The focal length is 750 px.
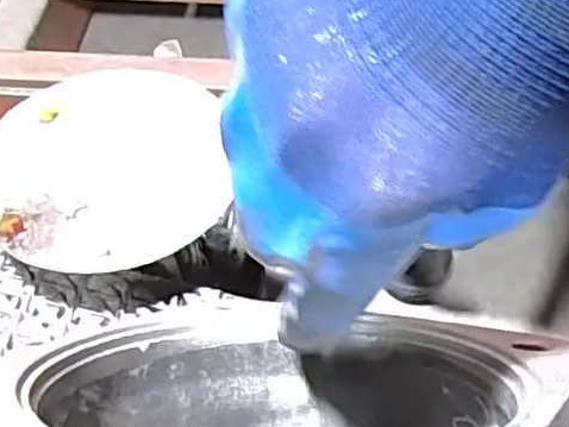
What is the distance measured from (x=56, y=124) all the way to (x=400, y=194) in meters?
0.368

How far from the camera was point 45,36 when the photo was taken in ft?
2.701

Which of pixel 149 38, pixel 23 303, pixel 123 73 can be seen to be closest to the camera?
pixel 23 303

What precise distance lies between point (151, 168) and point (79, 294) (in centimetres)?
9.0

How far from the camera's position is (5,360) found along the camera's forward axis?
0.434 m

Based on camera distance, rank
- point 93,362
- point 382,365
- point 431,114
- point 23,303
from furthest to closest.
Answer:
point 23,303, point 382,365, point 93,362, point 431,114

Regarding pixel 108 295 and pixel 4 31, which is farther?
pixel 4 31

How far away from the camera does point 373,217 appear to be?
177mm

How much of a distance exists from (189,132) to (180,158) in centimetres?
2.3

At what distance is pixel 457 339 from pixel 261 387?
7.7 centimetres

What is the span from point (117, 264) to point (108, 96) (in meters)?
0.136

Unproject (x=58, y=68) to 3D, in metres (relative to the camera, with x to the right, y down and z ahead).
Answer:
(-0.211, -0.136, 0.703)

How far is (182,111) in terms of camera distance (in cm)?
49.1

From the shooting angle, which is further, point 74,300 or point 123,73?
point 123,73

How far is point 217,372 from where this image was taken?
0.278 m

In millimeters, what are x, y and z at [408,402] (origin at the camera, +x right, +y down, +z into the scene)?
(44, 67, 264)

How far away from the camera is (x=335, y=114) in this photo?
175 mm

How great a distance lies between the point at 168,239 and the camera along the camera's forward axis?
1.410ft

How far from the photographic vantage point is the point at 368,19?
180mm

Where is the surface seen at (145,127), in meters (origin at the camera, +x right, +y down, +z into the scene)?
(-0.089, -0.055, 0.484)

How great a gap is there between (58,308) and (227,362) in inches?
8.31

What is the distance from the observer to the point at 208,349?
27.6cm

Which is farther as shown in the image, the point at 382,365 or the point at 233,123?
the point at 382,365
